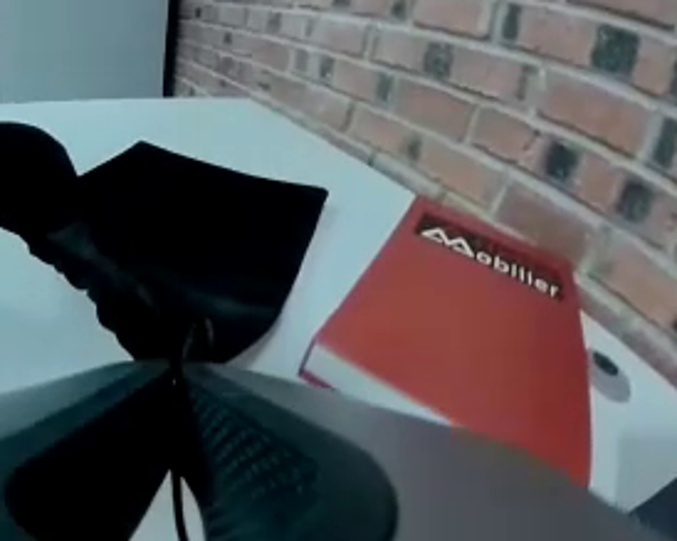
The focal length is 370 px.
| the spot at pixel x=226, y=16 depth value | 70.5cm |
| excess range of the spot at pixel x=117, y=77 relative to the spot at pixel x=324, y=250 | 43.4cm |
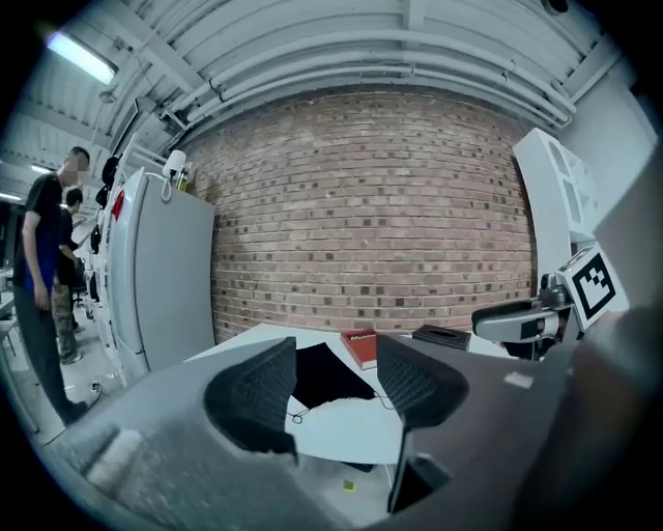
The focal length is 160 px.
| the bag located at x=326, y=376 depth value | 42.4cm |
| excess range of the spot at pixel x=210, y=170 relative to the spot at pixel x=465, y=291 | 31.7cm |
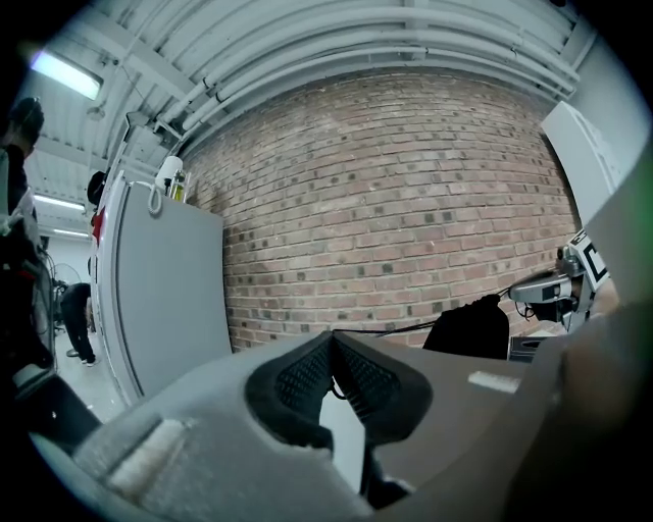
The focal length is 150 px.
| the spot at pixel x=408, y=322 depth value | 53.3cm |
